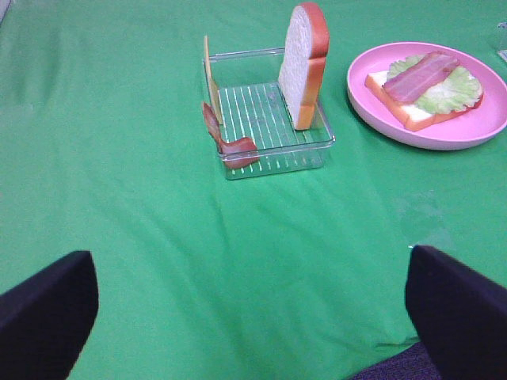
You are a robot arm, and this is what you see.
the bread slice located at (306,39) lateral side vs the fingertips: Right.
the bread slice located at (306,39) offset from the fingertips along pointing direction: 364 mm.
